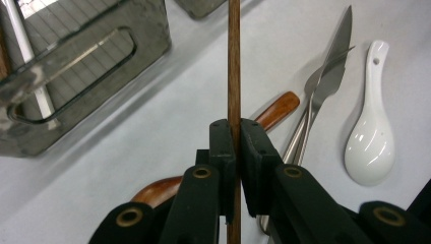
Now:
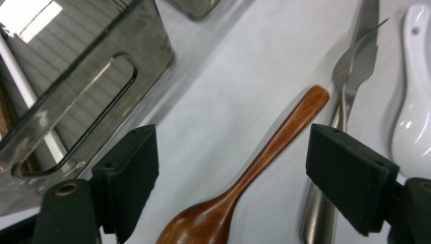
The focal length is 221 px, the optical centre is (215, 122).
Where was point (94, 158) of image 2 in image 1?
[80, 122]
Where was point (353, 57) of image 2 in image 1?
[321, 72]
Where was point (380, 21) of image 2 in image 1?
[349, 47]
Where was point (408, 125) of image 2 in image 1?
[360, 138]
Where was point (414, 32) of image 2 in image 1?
[375, 62]
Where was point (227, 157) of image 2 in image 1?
[203, 140]
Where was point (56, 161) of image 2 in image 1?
[43, 116]
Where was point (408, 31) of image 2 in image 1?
[370, 60]
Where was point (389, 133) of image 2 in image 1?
[345, 142]
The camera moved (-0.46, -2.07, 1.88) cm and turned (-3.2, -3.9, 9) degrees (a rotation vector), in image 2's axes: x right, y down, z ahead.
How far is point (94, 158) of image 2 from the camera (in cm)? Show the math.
In image 1: (80, 122)
Lens distortion: small
Corrected for the turn = (80, 122) rotated by (3.2, 3.9, -9) degrees = (101, 129)
Shift in y = 129 - 158 = -29 px
Pixels from centre = 129 - 122 = 7 px
Depth = (focal length * move down - pixels from centre * move ahead) / shift = (221 * (-2.07) - 7 * 1.88) / (-29) = (-457.47 - 13.16) / (-29) = -470.63 / (-29) = 16.2 cm
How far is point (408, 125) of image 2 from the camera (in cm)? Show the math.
In image 1: (360, 138)
Lens distortion: small
Corrected for the turn = (360, 138) rotated by (3.2, 3.9, -9) degrees = (382, 101)
Shift in x = 382 - 408 = -26 px
Pixels from centre = 382 - 215 = 167 px
Depth = (focal length * move right - pixels from centre * move ahead) / shift = (221 * (-0.46) - 167 * 1.88) / (-26) = (-101.66 - 313.96) / (-26) = -415.62 / (-26) = 16.0 cm
